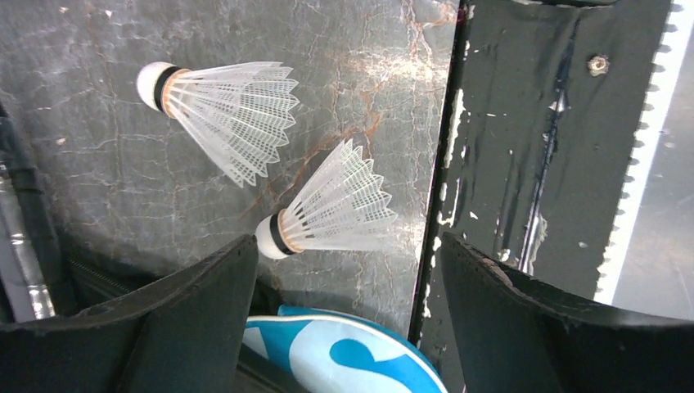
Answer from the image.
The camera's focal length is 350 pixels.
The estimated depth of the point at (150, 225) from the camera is 8.7 in.
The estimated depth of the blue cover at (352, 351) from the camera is 8.7 in.
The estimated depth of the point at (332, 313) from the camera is 8.7 in.
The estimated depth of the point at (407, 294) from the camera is 9.3 in.
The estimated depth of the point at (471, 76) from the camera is 8.1 in.
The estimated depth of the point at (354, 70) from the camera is 8.0 in.
